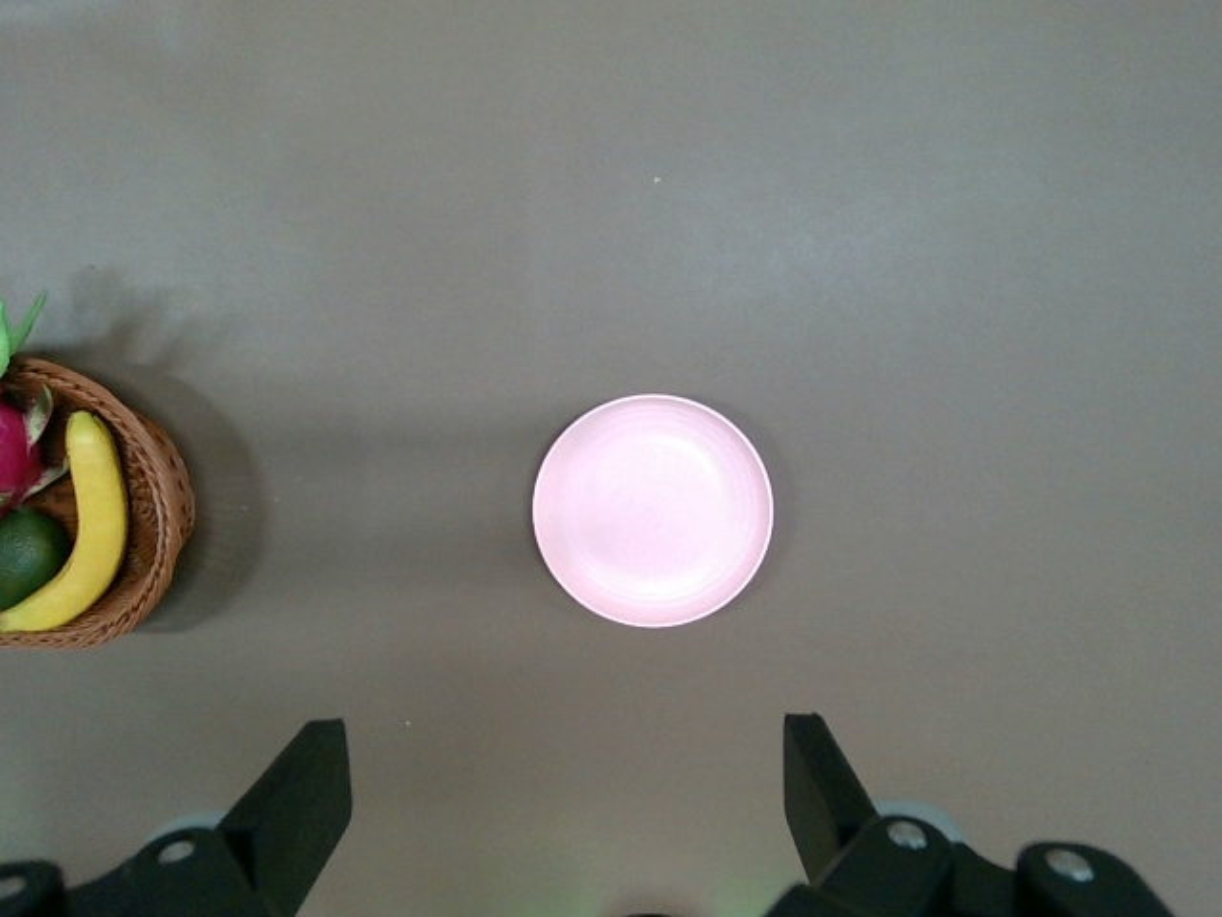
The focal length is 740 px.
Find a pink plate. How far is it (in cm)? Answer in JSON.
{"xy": [653, 511], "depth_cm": 61.6}
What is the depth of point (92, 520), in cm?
60.5
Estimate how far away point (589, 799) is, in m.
0.686
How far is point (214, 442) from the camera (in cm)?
64.5
